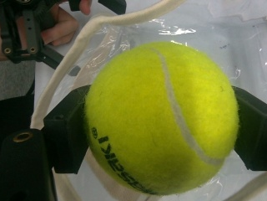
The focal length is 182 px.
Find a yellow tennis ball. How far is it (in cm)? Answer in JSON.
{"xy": [160, 117], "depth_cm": 6.3}
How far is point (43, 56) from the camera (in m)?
0.187
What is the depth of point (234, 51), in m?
0.283
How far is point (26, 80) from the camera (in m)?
1.020
